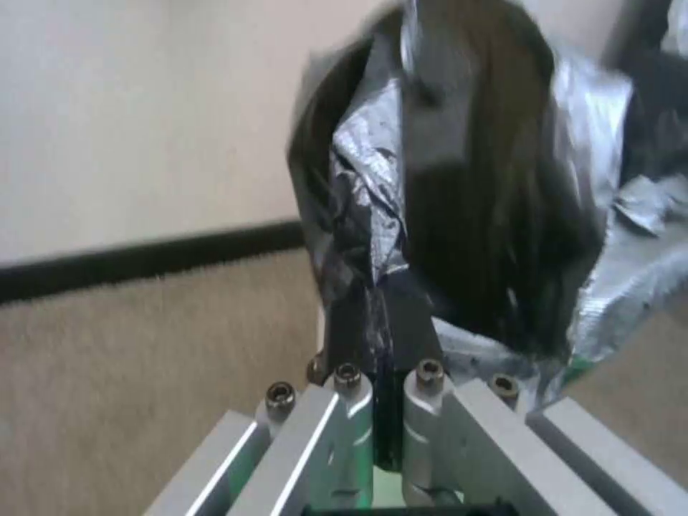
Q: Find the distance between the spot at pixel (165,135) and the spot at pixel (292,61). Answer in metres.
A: 0.20 metres.
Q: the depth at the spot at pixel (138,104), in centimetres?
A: 46 centimetres.
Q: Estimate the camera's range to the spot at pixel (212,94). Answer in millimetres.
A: 492 millimetres.
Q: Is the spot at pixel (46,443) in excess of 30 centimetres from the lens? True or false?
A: True.
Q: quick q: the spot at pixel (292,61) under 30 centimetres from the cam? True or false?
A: False.
